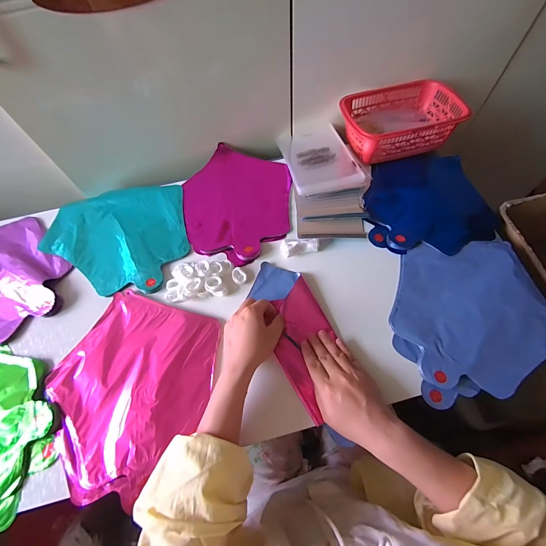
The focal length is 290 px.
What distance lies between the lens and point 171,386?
0.396 meters

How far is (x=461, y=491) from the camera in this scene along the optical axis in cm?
29.5

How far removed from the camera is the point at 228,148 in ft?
1.948

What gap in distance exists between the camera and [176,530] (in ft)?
0.869

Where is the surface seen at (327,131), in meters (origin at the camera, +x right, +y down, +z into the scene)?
(0.117, -0.304, 0.615)

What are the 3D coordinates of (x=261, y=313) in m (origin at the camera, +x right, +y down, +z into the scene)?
(-0.015, 0.054, 0.386)

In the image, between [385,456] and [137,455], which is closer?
[385,456]

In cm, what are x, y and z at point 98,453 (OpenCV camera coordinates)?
(-22.3, 23.1, 36.8)

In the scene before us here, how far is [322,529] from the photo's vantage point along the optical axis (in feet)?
1.187

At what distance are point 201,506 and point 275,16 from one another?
0.804 meters

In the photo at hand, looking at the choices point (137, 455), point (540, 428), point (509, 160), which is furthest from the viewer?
point (509, 160)

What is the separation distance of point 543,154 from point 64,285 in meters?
1.511

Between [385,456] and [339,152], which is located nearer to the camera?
[385,456]

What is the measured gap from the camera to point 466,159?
1.207 m

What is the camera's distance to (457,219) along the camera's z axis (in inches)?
19.93

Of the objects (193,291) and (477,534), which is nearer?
(477,534)

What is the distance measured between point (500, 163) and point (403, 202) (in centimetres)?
96.9

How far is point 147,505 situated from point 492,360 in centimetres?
45.3

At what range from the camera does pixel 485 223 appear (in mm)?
519

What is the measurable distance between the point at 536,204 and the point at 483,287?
29.1cm

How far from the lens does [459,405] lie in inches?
29.71

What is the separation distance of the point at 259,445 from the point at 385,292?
0.331 meters

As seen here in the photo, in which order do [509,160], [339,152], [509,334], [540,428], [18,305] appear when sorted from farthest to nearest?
[509,160]
[540,428]
[339,152]
[18,305]
[509,334]
